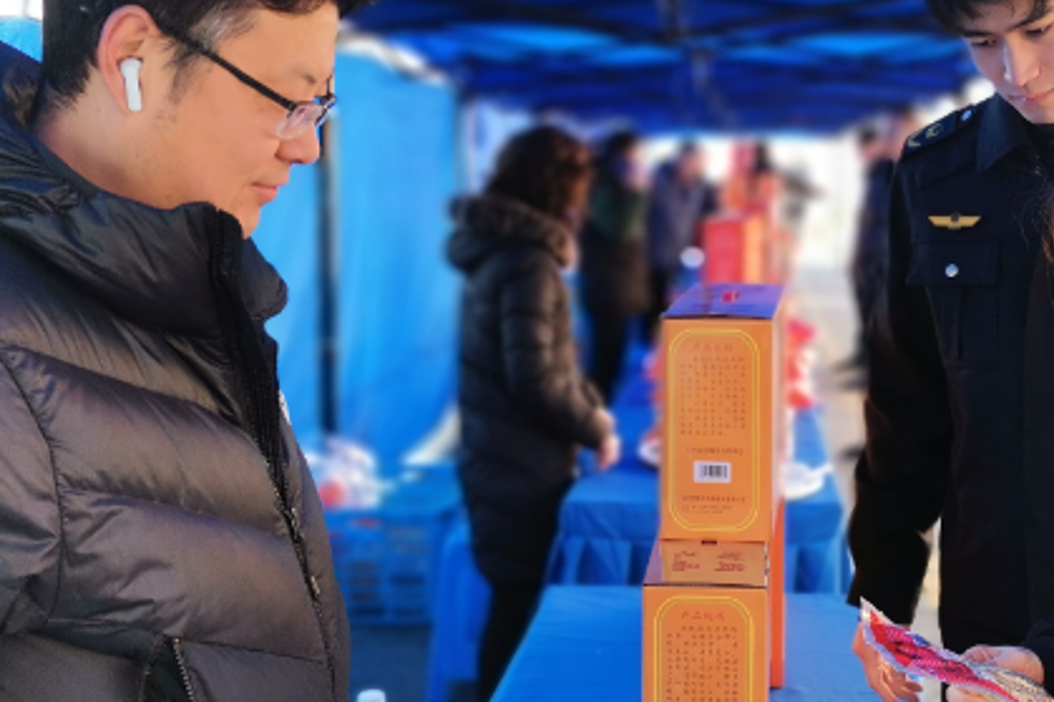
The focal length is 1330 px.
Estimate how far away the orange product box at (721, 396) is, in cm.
194.7
